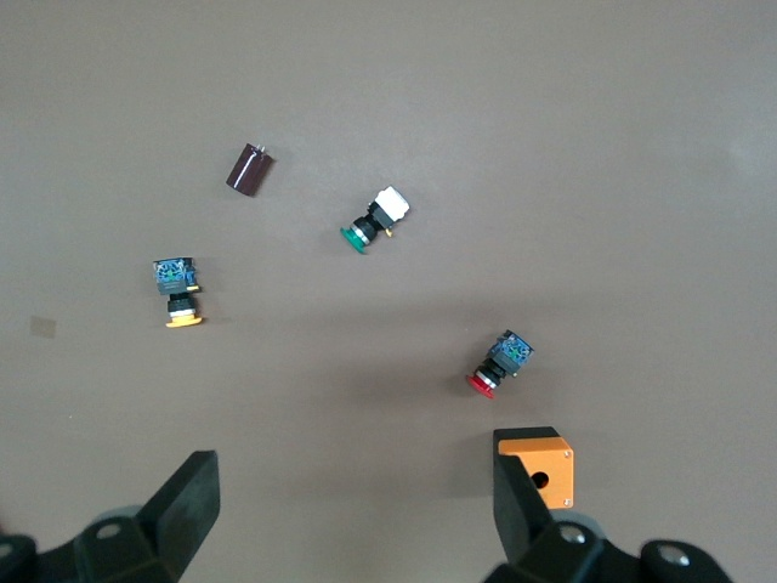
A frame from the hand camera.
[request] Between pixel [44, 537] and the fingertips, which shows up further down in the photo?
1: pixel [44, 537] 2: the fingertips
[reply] 1
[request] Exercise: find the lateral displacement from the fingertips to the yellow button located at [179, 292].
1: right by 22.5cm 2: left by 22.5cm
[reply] 2
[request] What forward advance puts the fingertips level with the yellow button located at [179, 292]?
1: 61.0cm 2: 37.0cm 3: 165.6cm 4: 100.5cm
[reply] 2
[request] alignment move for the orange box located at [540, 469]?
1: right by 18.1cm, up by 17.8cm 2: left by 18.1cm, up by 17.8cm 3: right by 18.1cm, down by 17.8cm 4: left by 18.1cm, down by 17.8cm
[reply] 3
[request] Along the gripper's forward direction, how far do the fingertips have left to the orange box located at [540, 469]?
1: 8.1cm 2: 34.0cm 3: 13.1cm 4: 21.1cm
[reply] 2
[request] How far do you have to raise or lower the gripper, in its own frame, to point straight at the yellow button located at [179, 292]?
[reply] Up by 1.9cm
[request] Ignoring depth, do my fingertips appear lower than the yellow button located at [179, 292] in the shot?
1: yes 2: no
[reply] 1
